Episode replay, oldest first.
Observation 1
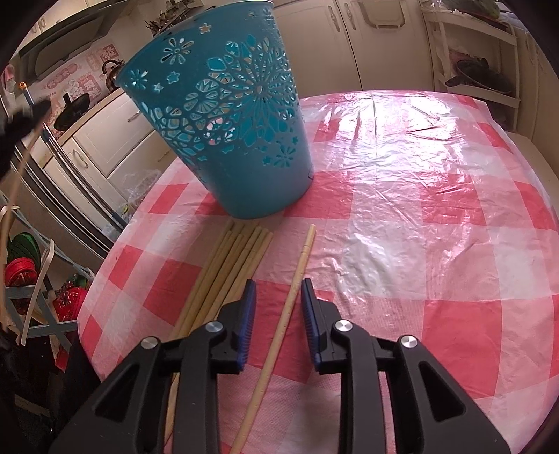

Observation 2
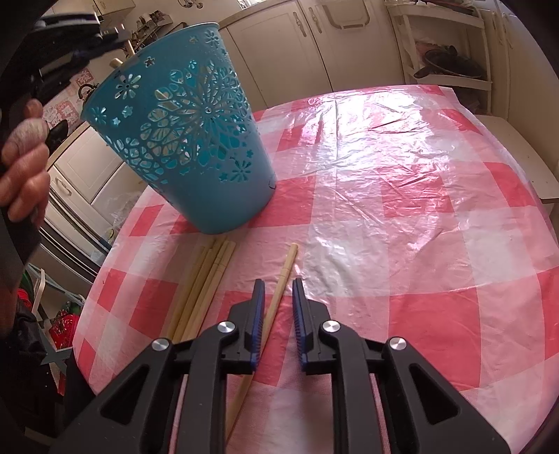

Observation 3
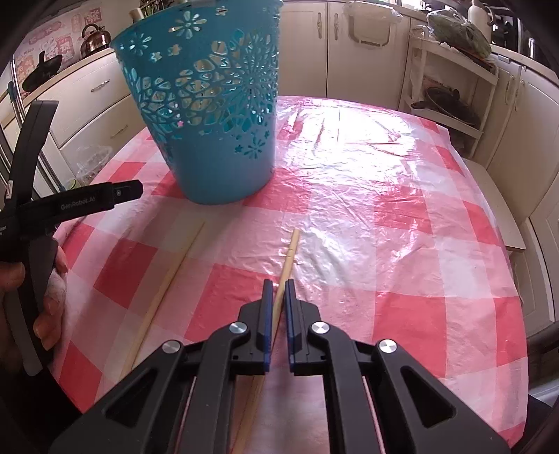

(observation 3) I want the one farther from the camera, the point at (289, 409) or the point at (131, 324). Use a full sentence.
Between the point at (289, 409) and the point at (131, 324), the one lying at greater depth is the point at (131, 324).
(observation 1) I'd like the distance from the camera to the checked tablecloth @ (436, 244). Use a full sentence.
From the lens, the checked tablecloth @ (436, 244) is about 114 mm away.
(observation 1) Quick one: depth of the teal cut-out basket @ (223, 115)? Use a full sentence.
The camera depth at the teal cut-out basket @ (223, 115) is 110 mm.
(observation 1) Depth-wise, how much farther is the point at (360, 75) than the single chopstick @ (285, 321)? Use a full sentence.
The depth gap between the single chopstick @ (285, 321) and the farther point at (360, 75) is 640 mm.
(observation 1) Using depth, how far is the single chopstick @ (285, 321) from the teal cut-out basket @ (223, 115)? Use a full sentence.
The real-world distance between the single chopstick @ (285, 321) and the teal cut-out basket @ (223, 115) is approximately 129 mm.
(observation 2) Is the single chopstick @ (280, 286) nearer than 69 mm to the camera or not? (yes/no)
no
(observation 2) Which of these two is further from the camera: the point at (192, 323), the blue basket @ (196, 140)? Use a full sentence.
Checking the point at (192, 323) against the blue basket @ (196, 140), the farther from the camera turns out to be the point at (192, 323).
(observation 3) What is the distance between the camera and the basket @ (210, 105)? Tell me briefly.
Measured from the camera, the basket @ (210, 105) is 108 mm away.
